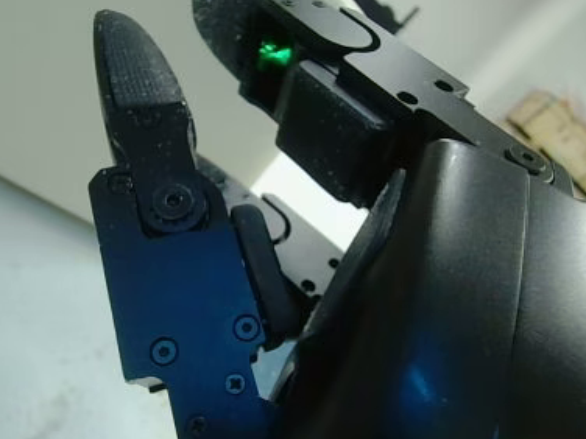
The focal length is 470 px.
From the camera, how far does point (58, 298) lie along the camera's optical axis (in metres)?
0.190

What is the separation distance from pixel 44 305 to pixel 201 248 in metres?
0.139

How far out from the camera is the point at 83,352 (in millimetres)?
180

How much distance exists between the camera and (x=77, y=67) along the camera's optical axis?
0.215 meters

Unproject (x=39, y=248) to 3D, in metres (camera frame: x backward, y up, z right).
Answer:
(-0.203, -0.013, -0.111)

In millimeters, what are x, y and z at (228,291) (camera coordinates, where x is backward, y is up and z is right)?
(-75, -12, -11)

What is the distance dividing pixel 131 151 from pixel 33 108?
173mm

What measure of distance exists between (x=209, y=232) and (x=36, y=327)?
5.27 inches

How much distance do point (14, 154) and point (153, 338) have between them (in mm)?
197

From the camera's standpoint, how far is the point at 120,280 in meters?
0.074

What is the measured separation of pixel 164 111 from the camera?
0.082 meters

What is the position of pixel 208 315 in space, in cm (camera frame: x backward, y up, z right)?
(-7.4, -1.5, -1.4)

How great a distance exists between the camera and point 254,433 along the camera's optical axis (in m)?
0.069

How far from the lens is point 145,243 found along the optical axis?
7.6 cm

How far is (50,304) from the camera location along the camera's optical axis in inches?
7.31

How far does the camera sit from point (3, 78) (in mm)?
211
